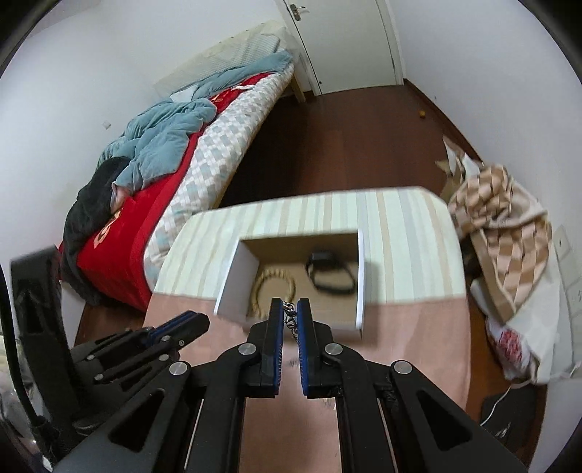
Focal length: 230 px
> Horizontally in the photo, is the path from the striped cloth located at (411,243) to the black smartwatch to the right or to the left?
Left.
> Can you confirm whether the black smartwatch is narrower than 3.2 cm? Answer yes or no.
No.
